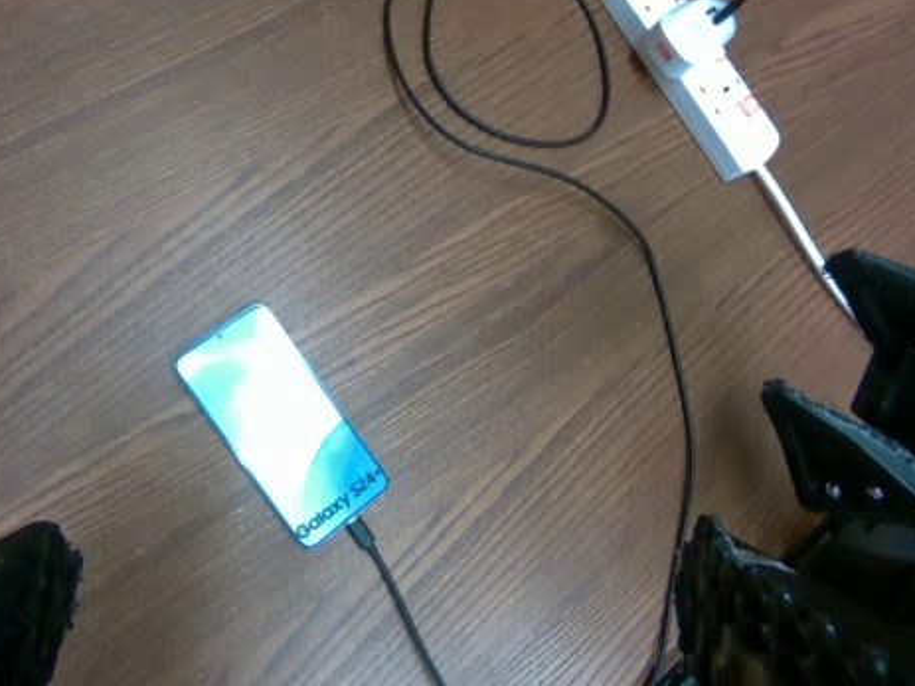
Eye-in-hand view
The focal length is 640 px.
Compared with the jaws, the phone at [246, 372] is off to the left.
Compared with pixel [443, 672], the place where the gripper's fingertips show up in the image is higher.
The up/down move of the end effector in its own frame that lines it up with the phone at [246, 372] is 6 inches down.
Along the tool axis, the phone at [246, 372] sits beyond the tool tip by 12 inches.
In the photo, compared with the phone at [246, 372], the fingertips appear lower.
